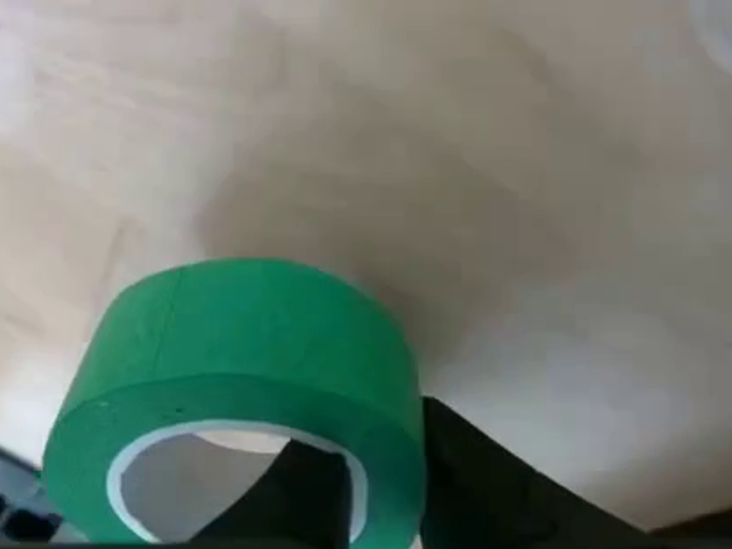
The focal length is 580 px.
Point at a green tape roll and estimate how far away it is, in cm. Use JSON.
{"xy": [241, 339], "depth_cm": 7.9}
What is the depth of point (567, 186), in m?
0.078
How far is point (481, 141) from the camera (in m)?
0.078
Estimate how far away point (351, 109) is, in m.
0.081
